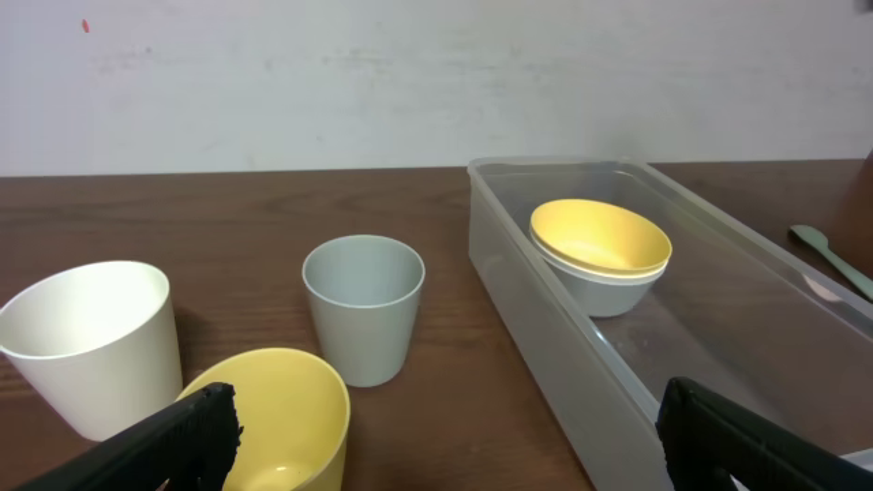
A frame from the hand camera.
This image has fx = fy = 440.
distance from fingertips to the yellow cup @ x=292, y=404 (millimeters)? 164
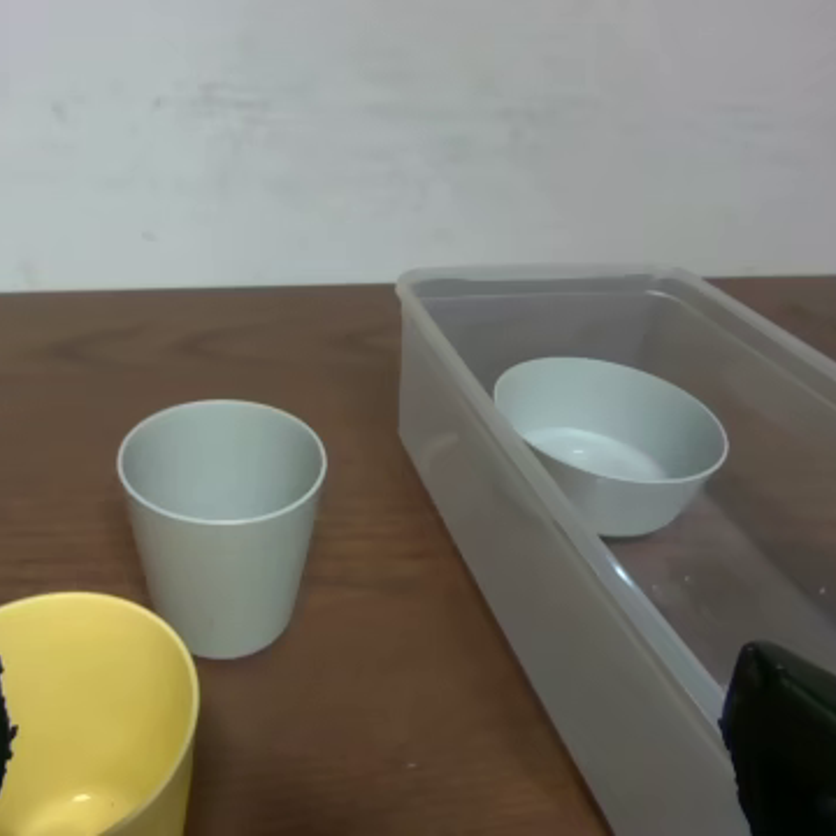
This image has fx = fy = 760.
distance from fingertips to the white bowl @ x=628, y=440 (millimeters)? 365
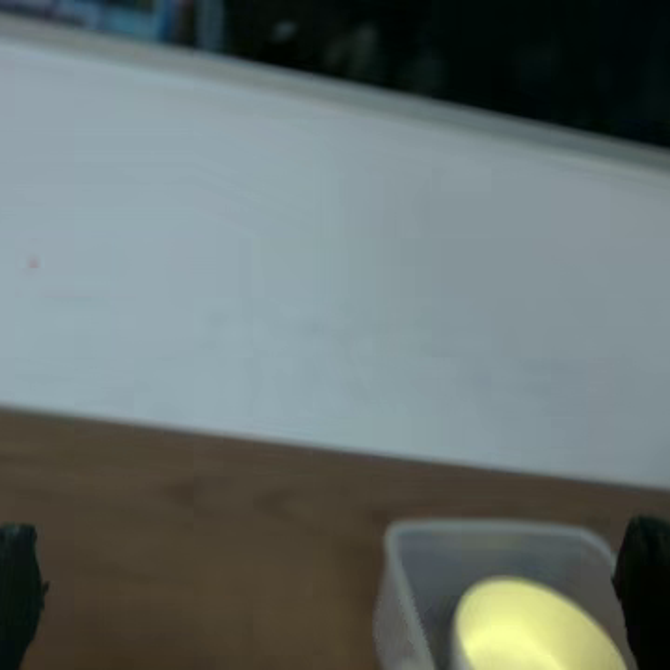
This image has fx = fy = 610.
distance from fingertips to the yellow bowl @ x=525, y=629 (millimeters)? 437
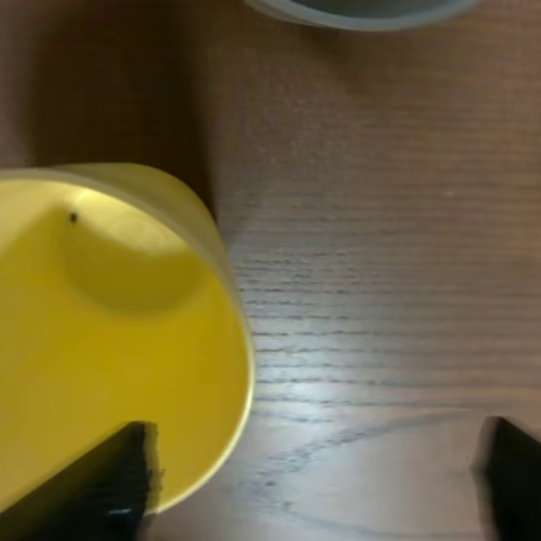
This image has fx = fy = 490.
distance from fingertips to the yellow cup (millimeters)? 90
